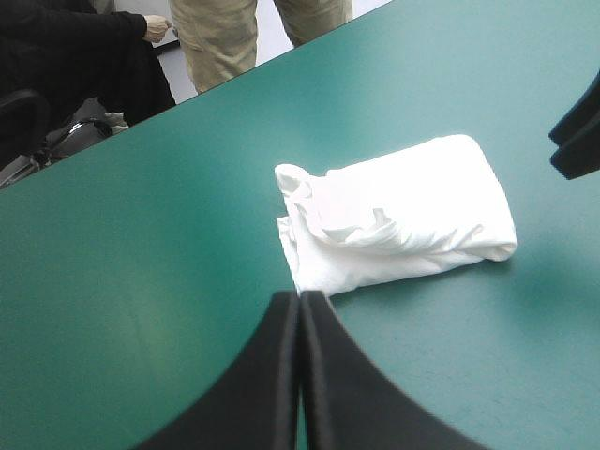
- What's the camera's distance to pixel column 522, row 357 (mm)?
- 428 mm.
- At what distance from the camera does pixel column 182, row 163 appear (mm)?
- 652 mm.
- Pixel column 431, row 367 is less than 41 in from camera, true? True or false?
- True.
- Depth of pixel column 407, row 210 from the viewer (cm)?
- 47.5 cm.
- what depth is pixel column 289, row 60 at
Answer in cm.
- 71.3 cm.
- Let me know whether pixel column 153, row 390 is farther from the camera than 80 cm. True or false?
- False.
